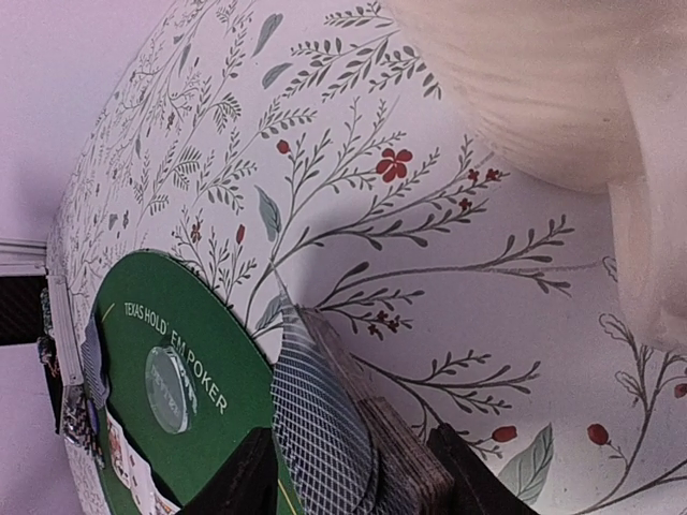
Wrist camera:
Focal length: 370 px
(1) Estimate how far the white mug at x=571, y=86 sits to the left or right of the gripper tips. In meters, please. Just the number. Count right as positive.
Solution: 0.034
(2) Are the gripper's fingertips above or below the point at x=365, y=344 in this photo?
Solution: below
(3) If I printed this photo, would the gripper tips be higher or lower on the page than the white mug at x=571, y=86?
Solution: lower
